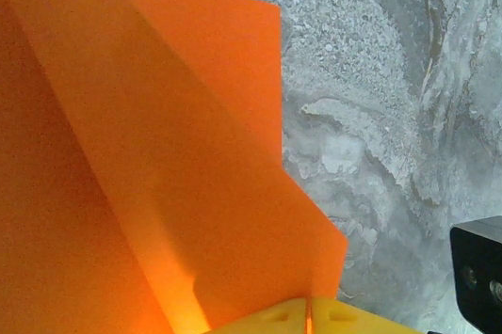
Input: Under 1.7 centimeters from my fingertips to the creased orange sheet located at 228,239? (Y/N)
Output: N
